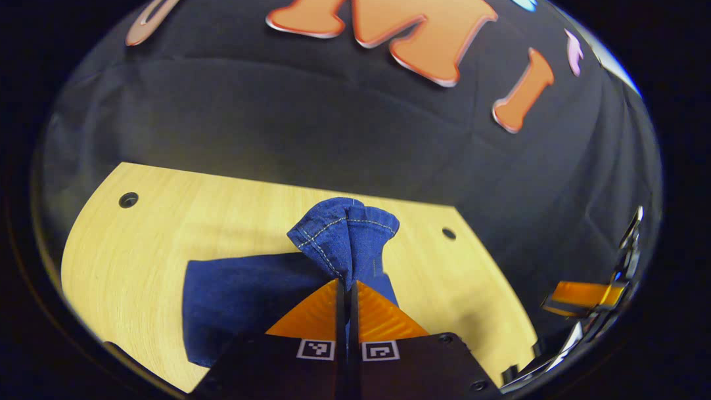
- Please verify whether the lens is less than 0.3 m from point (x=313, y=251). (Y/N)
- Y
- Can you tell me whether point (x=211, y=78) or point (x=437, y=159) is closer to the camera?
- point (x=211, y=78)
- what is the distance from camera to point (x=296, y=150) minus the distance to point (x=313, y=105)
- 0.080 m
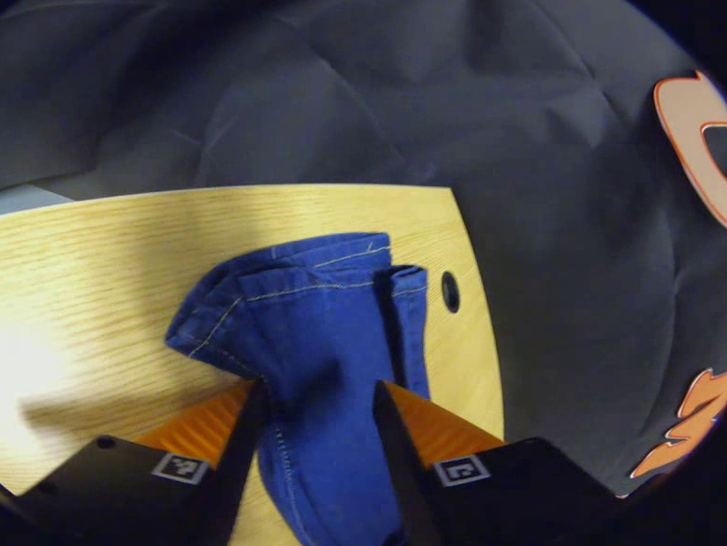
- Please verify whether the lens is less than 0.23 m from point (x=212, y=154). (Y/N)
- N
- Can you tell me whether the cuffs at (x=330, y=261) or point (x=374, y=61) is closer to the camera?
- the cuffs at (x=330, y=261)
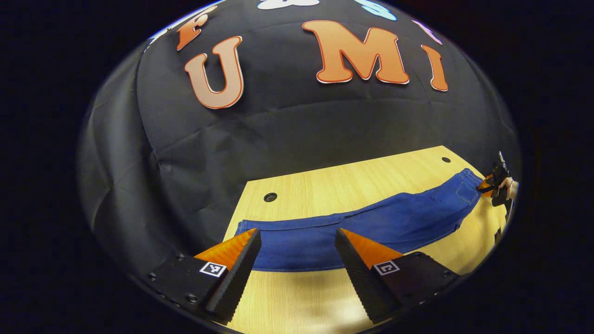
- Please verify whether the lens is less than 1.6 m from point (x=211, y=190). (Y/N)
- Y
- Can you tell me whether the wooden table at (x=334, y=181) or point (x=321, y=234) is closer to the camera?
- point (x=321, y=234)
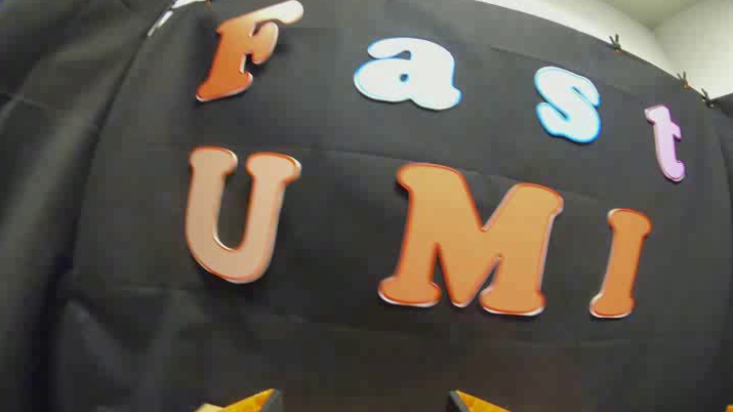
- Please verify whether the lens is less than 0.39 m from point (x=597, y=229). (Y/N)
- N
